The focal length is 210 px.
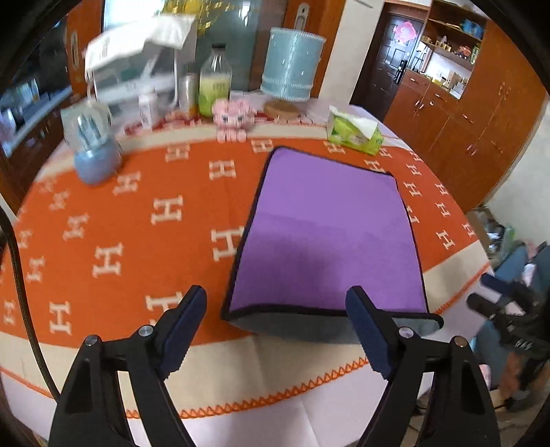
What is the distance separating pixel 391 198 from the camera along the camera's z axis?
0.38 meters

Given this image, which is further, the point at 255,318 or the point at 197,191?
the point at 197,191

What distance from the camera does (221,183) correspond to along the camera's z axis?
32.6 cm

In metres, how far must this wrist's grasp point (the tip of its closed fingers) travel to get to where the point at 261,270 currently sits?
0.12

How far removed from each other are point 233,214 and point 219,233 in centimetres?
3.7

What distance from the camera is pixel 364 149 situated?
1.530 feet

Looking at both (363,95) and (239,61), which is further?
(363,95)

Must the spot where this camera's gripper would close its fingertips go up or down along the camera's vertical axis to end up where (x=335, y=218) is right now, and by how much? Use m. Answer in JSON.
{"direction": "up", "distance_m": 0.057}

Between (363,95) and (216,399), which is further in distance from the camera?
(363,95)

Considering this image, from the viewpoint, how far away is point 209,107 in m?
0.41

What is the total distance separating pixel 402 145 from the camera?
0.59m

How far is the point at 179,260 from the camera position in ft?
0.79

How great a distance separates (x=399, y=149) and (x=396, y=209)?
34.1 cm

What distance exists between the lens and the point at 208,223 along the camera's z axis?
27.8cm

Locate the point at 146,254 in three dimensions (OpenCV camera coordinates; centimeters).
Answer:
(-16.2, 2.8, 23.4)

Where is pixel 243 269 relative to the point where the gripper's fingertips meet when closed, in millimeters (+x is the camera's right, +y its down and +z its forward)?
(-34, 7, 114)

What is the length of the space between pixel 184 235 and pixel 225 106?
0.27 meters

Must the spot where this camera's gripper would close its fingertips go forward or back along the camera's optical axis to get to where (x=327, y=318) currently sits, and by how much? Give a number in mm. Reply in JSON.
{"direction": "forward", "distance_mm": 77}

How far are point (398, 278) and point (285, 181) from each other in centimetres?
23.9

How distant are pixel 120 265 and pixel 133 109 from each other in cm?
49.6

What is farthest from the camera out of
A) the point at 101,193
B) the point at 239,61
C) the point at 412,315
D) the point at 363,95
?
the point at 363,95

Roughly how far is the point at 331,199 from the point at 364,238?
0.279 feet

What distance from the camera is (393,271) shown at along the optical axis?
0.28m

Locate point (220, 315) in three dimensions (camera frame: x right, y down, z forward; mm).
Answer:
(-57, 89, 211)

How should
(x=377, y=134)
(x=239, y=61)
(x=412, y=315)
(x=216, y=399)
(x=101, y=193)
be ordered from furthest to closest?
(x=239, y=61) → (x=377, y=134) → (x=101, y=193) → (x=412, y=315) → (x=216, y=399)

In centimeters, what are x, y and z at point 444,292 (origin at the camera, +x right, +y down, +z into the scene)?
(30.5, 10.6, 27.3)

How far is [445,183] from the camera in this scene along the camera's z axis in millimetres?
1402
